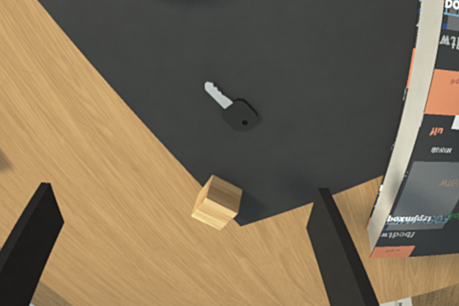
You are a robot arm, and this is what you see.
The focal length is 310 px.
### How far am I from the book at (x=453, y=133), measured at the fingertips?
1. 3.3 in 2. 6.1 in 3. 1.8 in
2

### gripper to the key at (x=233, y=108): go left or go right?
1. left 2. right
2

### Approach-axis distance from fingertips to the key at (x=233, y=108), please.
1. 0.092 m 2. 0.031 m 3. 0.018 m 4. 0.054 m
1

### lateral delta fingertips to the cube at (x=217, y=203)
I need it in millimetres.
right 16 mm

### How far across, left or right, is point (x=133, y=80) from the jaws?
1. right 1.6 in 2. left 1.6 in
2

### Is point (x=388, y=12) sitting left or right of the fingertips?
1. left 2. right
2

